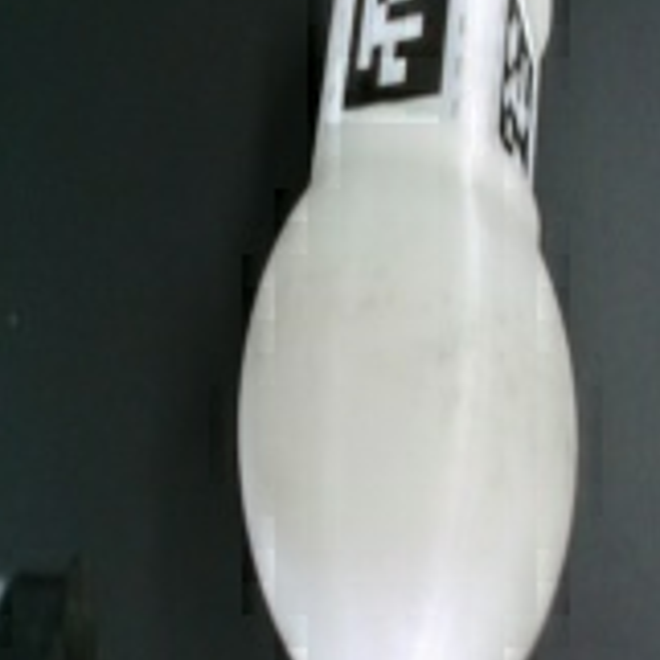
From the lens, the spot at pixel <383, 539> is about 0.093 m away.
As for the spot at pixel <108, 108> and the spot at pixel <395, 379>, the farther away is the spot at pixel <108, 108>.
Measured from the camera, the spot at pixel <264, 297> is 0.108 m away.
